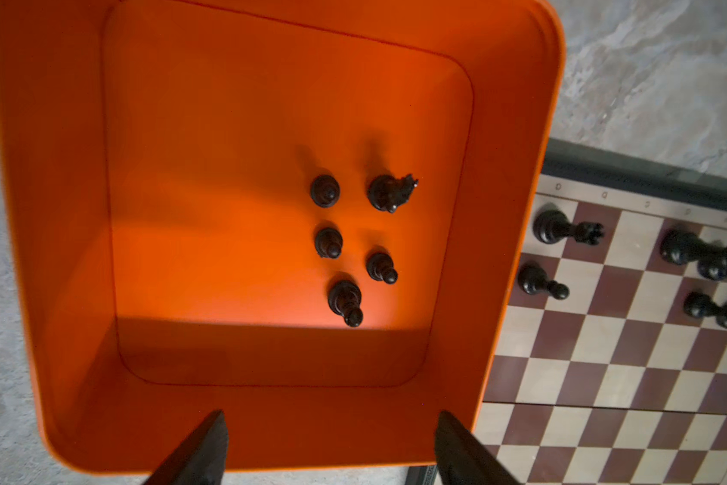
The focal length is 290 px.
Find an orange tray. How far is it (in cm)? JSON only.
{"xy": [177, 108], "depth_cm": 13.9}
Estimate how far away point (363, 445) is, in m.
0.143
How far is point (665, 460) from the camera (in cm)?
22.5
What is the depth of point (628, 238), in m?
0.174
